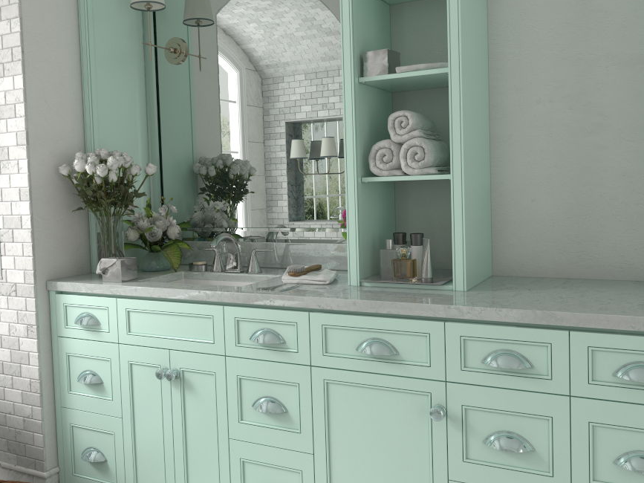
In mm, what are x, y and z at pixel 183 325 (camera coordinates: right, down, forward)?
(-599, 365, 2853)

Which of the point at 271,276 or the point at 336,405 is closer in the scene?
the point at 336,405

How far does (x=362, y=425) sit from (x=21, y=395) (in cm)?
181

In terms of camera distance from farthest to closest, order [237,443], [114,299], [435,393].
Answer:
[114,299] → [237,443] → [435,393]

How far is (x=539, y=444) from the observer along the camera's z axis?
221 centimetres

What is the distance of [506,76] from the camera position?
2835 mm

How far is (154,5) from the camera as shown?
11.5 ft

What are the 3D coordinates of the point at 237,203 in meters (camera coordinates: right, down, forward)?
(-0.46, -0.21, 3.53)

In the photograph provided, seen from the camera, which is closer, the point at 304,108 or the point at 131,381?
the point at 131,381

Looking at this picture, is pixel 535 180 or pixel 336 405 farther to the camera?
pixel 535 180

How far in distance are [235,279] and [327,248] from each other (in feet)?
1.59

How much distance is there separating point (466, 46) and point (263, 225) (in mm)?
1433

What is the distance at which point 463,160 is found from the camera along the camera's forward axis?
251 centimetres

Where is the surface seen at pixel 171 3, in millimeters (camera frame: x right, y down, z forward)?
(-840, -1326, 3603)

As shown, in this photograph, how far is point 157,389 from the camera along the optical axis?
2956 mm

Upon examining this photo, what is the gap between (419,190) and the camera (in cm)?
306

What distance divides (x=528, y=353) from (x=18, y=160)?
8.03 ft

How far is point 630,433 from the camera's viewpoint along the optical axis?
2.08 m

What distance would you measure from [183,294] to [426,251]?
105 centimetres

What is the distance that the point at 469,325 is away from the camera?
2.27 meters

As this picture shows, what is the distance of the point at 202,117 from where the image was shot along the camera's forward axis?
3.58 meters

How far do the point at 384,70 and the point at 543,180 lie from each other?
2.70ft

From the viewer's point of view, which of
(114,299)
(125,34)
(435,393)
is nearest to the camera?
(435,393)
